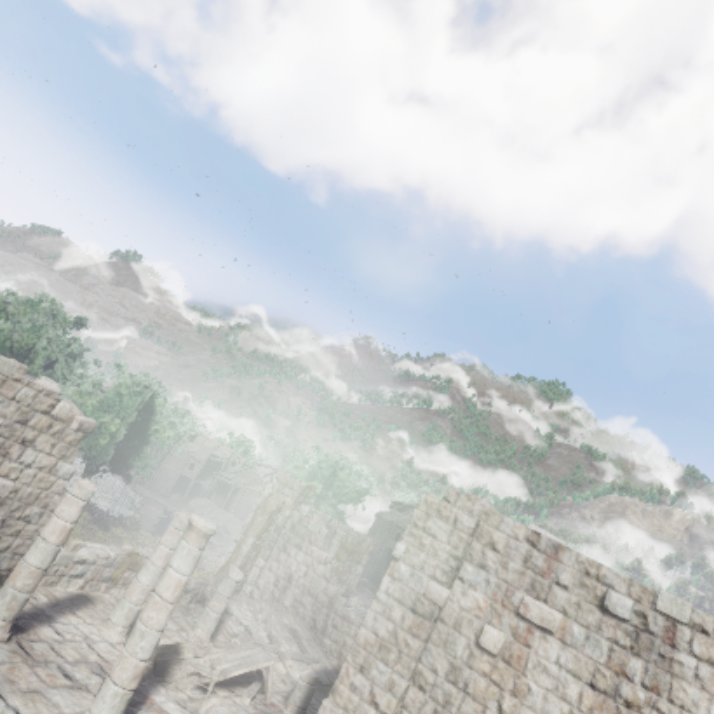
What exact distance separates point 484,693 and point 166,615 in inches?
239

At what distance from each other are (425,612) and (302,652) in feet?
36.6

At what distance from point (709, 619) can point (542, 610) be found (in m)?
2.81

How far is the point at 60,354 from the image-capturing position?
3557 cm

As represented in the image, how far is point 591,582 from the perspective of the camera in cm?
1084

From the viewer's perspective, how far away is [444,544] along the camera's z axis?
11.7m

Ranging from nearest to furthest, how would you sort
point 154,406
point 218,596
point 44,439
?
point 44,439
point 218,596
point 154,406

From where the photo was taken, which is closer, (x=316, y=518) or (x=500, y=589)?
(x=500, y=589)

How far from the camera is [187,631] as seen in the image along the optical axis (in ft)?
60.8

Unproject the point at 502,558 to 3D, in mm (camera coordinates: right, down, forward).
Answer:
(2967, 4036, 11549)

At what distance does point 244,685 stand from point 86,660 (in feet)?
16.9

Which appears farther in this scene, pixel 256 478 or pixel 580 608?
pixel 256 478

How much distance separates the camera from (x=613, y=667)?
10.2m

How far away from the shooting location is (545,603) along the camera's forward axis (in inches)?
432

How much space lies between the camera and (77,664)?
42.5 feet

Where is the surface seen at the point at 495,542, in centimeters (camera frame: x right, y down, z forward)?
(287, 378, 1170)

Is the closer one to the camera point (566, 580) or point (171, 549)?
point (566, 580)

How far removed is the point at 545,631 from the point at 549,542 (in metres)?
1.57

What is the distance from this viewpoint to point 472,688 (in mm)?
10864

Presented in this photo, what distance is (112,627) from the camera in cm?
1507

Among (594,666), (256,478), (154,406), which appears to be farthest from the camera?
(256,478)

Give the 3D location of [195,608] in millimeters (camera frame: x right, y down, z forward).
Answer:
(-5577, 8716, 20407)

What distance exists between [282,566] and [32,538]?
35.2 ft
